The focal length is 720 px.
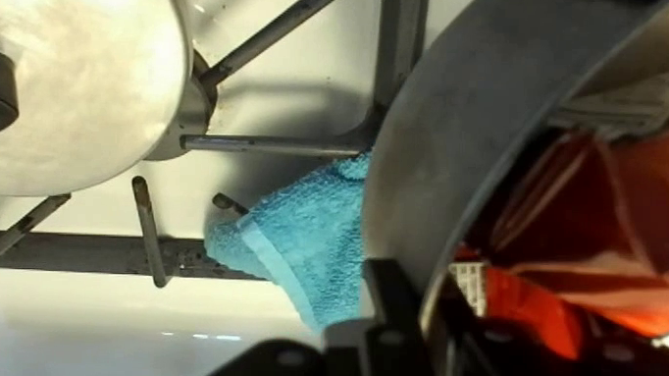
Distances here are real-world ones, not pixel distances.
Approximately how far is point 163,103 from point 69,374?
0.22 meters

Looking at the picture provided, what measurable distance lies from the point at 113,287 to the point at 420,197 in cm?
32.1

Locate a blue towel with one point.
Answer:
(312, 240)

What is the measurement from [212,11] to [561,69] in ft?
0.77

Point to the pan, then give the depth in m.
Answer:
(465, 80), 0.156 m

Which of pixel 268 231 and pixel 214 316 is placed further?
pixel 214 316

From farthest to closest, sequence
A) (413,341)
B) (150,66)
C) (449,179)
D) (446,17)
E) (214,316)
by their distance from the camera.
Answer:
1. (214,316)
2. (446,17)
3. (150,66)
4. (449,179)
5. (413,341)

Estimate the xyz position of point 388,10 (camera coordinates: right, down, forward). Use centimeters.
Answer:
(2.2, -7.5, 31.2)

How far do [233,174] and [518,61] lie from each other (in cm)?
25.8

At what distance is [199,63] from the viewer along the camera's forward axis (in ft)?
1.11

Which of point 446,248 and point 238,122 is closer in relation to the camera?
point 446,248

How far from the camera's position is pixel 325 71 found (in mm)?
362

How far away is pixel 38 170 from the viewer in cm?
31.4

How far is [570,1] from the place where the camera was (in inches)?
5.68

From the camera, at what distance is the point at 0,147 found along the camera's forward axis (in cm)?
30.2

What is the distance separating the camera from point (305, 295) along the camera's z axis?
370mm

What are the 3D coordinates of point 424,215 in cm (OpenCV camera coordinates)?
(1.8, 0.6, 15.1)

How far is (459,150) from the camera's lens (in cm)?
14.7

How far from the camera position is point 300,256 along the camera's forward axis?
35.0cm
